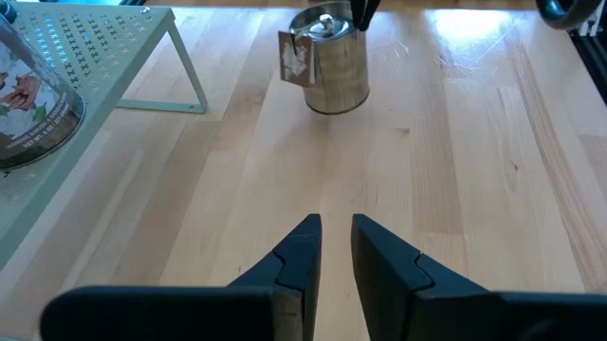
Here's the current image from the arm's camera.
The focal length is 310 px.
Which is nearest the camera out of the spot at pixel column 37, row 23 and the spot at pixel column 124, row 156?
The spot at pixel column 37, row 23 is the nearer one.

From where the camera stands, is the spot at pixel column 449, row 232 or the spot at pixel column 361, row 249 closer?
The spot at pixel column 361, row 249 is the nearer one.

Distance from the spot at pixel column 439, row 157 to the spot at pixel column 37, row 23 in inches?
Roughly 17.1 inches in a straight line.

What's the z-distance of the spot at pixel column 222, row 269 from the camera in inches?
11.4 inches or so.

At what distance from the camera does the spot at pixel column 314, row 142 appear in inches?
Estimated at 14.5 inches.

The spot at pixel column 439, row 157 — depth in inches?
13.5 inches.

